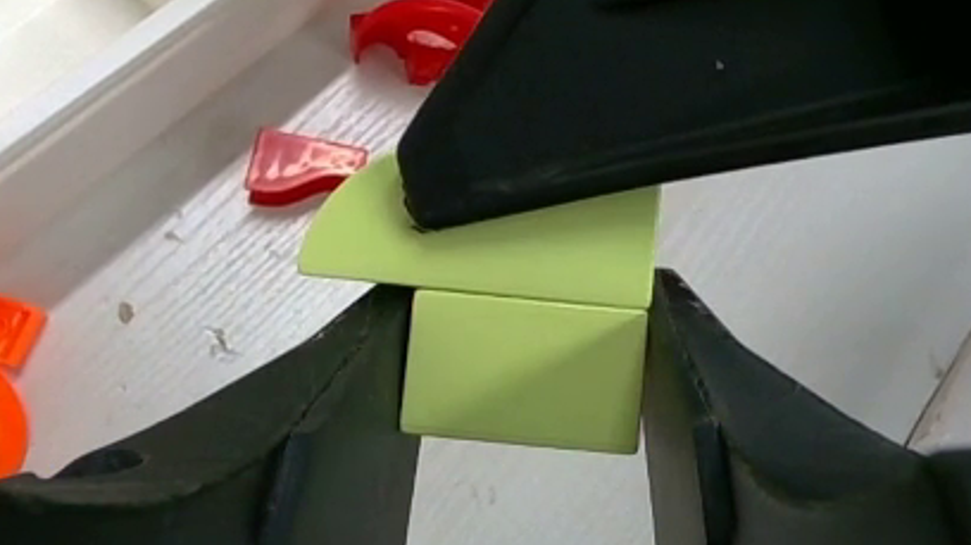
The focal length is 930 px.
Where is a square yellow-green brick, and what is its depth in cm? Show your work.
Location: (500, 370)
Edge pixels: (517, 444), (531, 299)
Apparent size = sqrt((531 - 517)^2 + (444 - 299)^2) = 146 px
True size ≈ 2.0 cm
Depth = focal length * true size / apparent size = 930 * 2.0 / 146 = 12.7 cm
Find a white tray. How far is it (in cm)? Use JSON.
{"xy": [3, 48], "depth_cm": 27.0}
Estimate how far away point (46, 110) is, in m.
0.210
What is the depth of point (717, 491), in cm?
7.8
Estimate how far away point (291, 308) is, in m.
0.271
